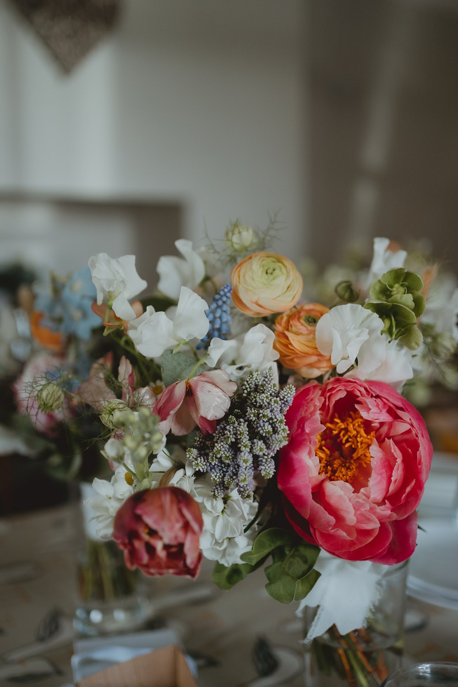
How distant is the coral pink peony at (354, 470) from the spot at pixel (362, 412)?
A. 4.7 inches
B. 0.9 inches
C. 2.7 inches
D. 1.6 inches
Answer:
D
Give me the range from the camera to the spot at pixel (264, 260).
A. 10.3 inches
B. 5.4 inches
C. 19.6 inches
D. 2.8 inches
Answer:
C
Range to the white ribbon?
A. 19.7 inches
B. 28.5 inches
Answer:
A
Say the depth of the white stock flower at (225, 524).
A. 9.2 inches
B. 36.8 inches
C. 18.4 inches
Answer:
C
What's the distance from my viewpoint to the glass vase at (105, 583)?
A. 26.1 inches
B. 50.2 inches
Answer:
A
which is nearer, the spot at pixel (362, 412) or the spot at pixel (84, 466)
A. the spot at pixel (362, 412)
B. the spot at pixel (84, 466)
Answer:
A
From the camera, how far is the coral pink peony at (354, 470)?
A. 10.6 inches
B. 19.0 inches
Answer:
B
